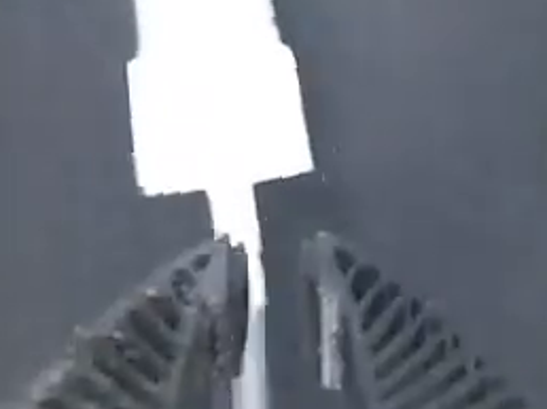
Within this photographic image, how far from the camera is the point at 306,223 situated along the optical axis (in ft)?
0.50

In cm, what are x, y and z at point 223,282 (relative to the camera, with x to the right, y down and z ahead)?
(-0.6, 0.9, 11.9)

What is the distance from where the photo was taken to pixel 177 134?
13.1 centimetres

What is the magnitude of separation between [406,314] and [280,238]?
0.137 feet

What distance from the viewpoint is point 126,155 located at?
0.14 meters

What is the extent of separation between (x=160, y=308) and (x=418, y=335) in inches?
1.20

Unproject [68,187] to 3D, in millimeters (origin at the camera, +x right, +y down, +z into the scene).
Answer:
(-30, -3, 144)

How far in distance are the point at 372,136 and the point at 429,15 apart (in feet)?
0.07

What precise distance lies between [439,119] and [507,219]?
21 millimetres

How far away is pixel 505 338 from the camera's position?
160mm

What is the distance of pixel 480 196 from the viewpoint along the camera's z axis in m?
0.16

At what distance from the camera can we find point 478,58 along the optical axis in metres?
0.15

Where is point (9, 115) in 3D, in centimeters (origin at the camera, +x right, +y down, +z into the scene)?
(-3.8, -1.3, 14.1)

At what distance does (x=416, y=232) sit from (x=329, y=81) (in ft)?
0.09

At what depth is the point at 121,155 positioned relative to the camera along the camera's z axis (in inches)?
5.70

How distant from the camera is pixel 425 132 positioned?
6.00 inches

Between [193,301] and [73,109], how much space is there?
0.04 m

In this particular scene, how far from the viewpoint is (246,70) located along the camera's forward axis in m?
0.13
